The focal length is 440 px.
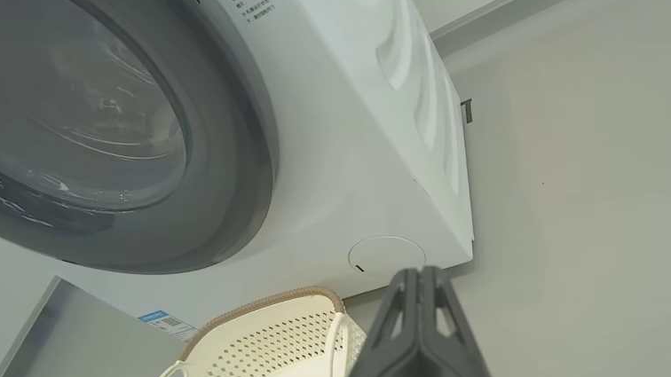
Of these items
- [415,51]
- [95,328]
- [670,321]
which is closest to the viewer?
[670,321]

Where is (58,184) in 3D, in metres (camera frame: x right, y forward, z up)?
(-0.336, 0.609, 0.003)

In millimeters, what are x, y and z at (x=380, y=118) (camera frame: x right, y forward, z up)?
(46, 449, 71)

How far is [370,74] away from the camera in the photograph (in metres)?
0.461

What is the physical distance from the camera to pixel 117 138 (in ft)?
1.884

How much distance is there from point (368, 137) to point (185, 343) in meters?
0.683

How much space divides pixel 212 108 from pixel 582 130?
0.557 metres

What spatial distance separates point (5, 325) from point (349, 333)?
4.063ft

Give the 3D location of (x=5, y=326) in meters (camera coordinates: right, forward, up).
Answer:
(-0.883, 1.322, -0.379)

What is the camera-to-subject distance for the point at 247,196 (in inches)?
19.35

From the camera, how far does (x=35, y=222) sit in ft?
1.988

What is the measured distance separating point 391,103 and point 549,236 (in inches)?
11.47

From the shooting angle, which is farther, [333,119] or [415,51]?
[415,51]

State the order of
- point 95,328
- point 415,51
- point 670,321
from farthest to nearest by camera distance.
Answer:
point 95,328, point 415,51, point 670,321

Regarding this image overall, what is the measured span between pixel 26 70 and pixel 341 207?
35.6 centimetres

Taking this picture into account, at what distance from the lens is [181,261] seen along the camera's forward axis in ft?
1.942

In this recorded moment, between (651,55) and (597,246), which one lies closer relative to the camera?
(597,246)

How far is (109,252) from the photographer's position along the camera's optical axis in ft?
1.999

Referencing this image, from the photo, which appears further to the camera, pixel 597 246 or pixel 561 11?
pixel 561 11

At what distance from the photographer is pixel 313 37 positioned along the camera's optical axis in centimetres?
39.8

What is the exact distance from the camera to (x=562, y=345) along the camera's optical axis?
454 mm

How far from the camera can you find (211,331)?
0.654 meters

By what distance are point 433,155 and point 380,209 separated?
0.103 metres
